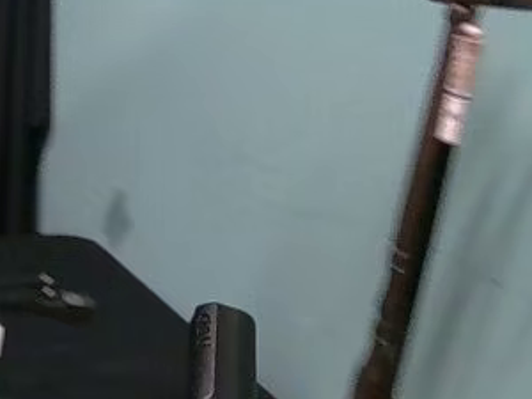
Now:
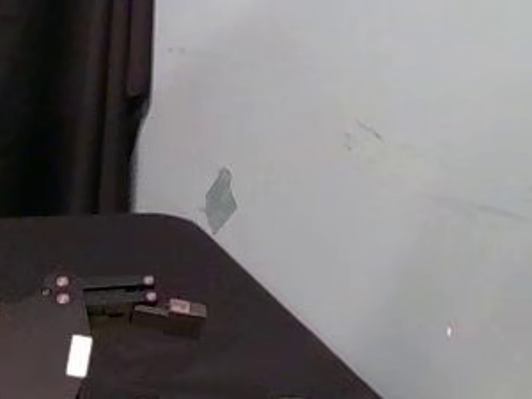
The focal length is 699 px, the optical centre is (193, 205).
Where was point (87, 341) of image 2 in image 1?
out of view
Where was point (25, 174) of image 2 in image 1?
out of view
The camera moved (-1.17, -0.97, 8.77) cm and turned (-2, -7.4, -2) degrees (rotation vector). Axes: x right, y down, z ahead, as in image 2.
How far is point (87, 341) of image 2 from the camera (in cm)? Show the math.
In image 1: out of view, so can't triangulate
Depth ≈ 30.3 cm
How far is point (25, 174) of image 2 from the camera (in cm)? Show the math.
In image 1: out of view, so can't triangulate
Depth ≈ 96.4 cm
